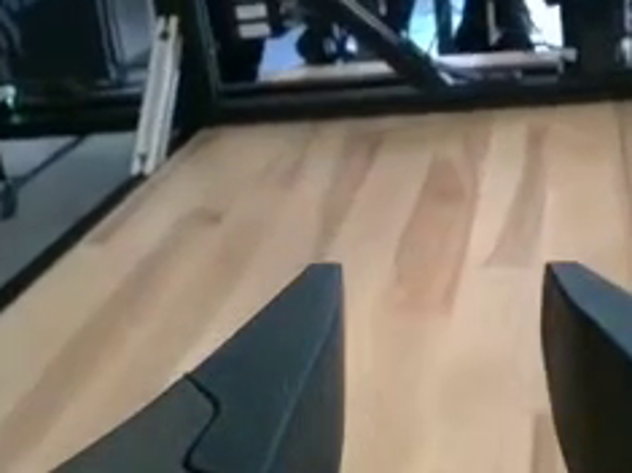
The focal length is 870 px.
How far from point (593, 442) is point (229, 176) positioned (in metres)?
0.621

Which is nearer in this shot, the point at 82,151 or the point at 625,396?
the point at 625,396

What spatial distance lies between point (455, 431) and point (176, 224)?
0.312 meters

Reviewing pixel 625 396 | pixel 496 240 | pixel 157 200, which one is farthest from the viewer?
pixel 157 200

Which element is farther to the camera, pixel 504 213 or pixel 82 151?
pixel 82 151

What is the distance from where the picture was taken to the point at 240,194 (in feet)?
2.177

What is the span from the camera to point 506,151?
2.153ft

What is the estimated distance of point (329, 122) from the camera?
0.792m

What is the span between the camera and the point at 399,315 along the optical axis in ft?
1.529

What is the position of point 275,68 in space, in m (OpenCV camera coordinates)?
(-0.039, -0.168, 0.866)

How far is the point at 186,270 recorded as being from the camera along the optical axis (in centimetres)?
56.1

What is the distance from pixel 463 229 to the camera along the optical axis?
0.547m

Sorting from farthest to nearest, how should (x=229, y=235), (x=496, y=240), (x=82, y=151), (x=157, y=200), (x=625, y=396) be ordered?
(x=82, y=151)
(x=157, y=200)
(x=229, y=235)
(x=496, y=240)
(x=625, y=396)

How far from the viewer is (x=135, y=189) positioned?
0.707 meters

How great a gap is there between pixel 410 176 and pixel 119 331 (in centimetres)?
24.6

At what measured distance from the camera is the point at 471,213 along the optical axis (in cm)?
56.5

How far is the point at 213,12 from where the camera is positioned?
2.674 ft

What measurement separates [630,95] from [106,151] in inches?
18.60

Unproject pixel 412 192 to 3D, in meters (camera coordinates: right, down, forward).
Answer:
(0.069, -0.032, 0.614)

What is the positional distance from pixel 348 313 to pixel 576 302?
38.2cm

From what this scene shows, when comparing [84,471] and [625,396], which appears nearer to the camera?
[84,471]

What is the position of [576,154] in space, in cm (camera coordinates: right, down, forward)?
(19.2, -6.0, 62.8)

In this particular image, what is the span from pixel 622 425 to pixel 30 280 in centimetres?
54.2
